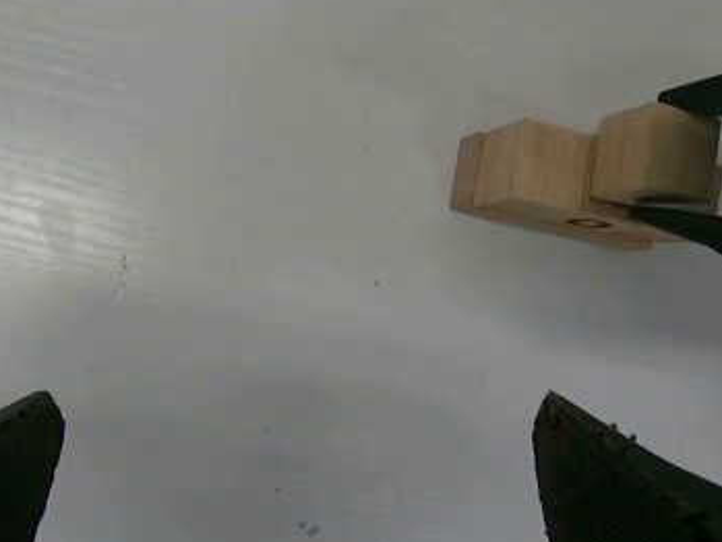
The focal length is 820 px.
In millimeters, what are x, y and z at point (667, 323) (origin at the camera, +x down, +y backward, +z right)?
(24, -366, 136)

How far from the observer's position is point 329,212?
0.313 metres

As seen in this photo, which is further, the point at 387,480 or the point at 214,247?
the point at 387,480

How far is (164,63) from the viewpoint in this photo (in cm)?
29.2

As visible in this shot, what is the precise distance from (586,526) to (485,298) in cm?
21.8

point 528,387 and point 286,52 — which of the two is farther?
point 528,387

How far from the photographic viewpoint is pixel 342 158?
1.034 ft

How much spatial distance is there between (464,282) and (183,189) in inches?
4.64

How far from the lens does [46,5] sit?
0.279 meters

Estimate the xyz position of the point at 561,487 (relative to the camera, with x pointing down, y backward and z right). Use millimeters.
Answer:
(35, -132, 33)

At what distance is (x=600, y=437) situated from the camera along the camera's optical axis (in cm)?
11.8

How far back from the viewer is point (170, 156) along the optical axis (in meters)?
0.293

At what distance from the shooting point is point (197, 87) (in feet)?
0.972

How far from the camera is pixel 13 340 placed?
27.3cm

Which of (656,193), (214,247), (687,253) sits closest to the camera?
(656,193)

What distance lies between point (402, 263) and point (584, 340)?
0.296ft

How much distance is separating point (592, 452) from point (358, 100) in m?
0.223

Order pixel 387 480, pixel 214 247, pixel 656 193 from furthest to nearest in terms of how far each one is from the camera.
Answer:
1. pixel 387 480
2. pixel 214 247
3. pixel 656 193

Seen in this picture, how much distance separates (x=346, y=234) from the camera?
0.315 meters

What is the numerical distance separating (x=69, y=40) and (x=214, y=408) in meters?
0.140

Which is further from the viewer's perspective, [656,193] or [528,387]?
[528,387]

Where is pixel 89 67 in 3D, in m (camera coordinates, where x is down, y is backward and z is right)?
(-0.071, -0.283, -0.095)

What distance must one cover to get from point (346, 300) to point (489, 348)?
6.5cm
